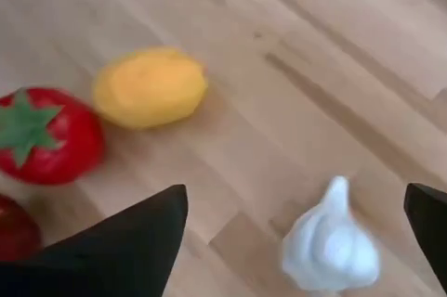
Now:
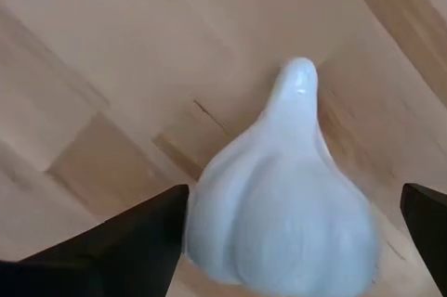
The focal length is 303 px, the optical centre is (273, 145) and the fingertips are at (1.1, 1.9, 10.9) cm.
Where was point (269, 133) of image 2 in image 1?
[324, 206]
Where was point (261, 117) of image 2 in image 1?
[320, 201]
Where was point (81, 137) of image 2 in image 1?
[230, 223]
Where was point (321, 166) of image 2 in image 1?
[348, 220]
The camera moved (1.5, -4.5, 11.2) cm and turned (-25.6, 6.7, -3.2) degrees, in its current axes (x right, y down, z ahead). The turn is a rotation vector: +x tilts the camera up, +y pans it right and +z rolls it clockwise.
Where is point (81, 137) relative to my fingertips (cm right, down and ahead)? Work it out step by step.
In image 1: (230, 223)
Lens distortion: small
Without the rotation = (230, 223) rotated by (25.6, -6.7, 3.2) degrees = (193, 82)
Parallax in x = 193 - 81 = 112 px
Pixels from centre = 193 - 273 = -80 px
Depth = (focal length × move right - pixels from centre × move ahead) / parallax = (303 × 1.5 - (-80) × 11.2) / 112 = (454.5 - (-896)) / 112 = 1350.5 / 112 = 12.1 cm
Right of the camera = (x - centre x) × depth / focal length = (81 - 273) × 12.1 / 303 = -7.7 cm
Down from the camera = (y - centre y) × depth / focal length = (137 - 145) × 12.1 / 303 = -0.3 cm
Offset = (right, down, depth) - fingertips = (-7.7, -0.3, 12.1) - (1.1, 1.9, 10.9) = (-8.8, -2.2, 1.2) cm
If I closed now, would that point be between the fingertips? no
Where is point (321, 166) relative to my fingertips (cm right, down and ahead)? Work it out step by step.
In image 1: (348, 220)
Lens distortion: small
Without the rotation = (348, 220) rotated by (25.6, -6.7, 3.2) degrees = (310, 85)
Parallax in y = 85 - 166 = -81 px
Pixels from centre = 85 - 145 = -60 px
Depth = (focal length × move down - pixels from centre × move ahead) / parallax = (303 × (-4.5) - (-60) × 11.2) / (-81) = (-1363.5 - (-672)) / (-81) = -691.5 / (-81) = 8.5 cm
Right of the camera = (x - centre x) × depth / focal length = (321 - 273) × 8.5 / 303 = 1.3 cm
Down from the camera = (y - centre y) × depth / focal length = (166 - 145) × 8.5 / 303 = 0.6 cm
Offset = (right, down, depth) - fingertips = (1.3, 0.6, 8.5) - (1.1, 1.9, 10.9) = (0.2, -1.3, -2.4) cm
If I closed now, would that point be between the fingertips? no
